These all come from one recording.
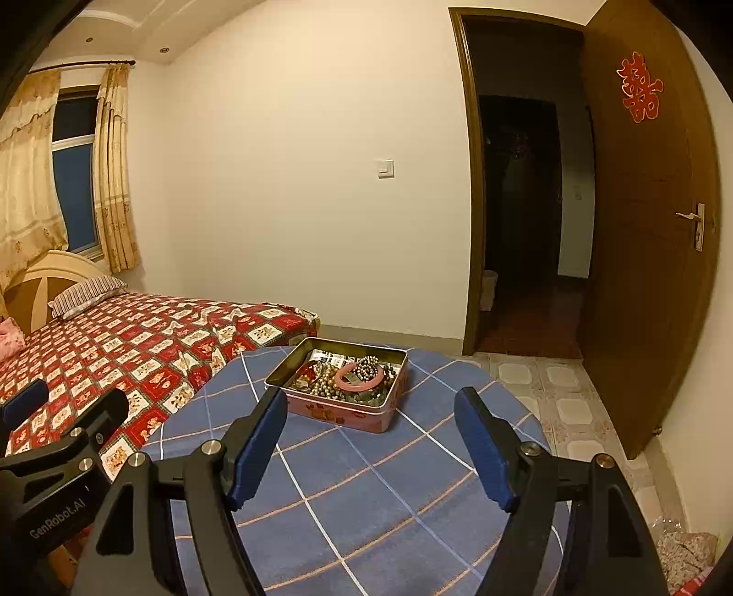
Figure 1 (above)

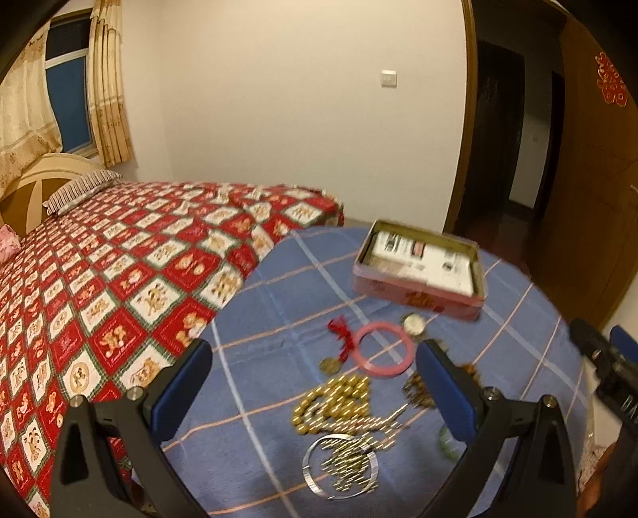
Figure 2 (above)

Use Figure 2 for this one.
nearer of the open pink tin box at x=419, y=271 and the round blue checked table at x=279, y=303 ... round blue checked table
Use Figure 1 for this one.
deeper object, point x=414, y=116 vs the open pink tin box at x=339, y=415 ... point x=414, y=116
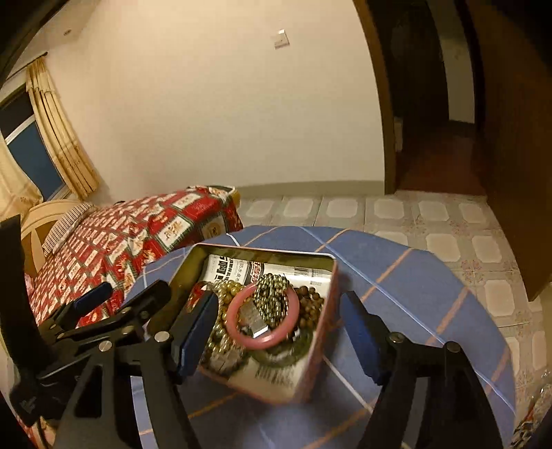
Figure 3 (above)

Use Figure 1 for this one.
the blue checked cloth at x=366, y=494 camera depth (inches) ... 10.8
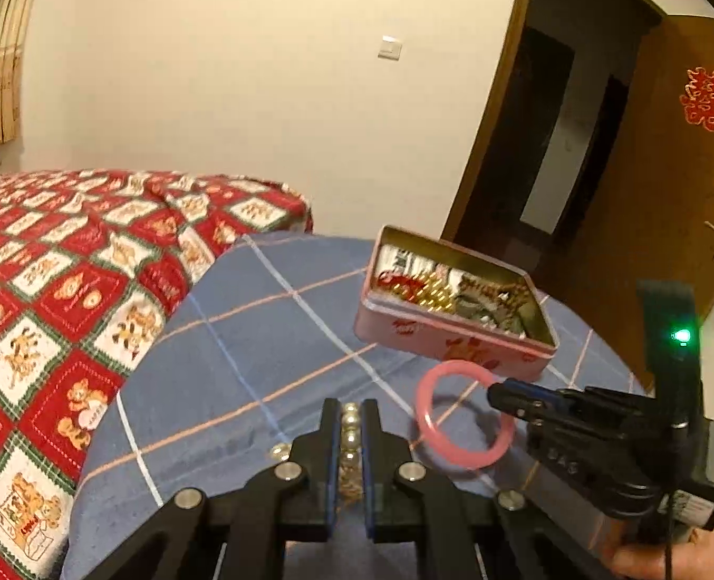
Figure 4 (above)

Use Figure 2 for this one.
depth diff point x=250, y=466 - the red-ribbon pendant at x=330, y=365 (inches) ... -3.9
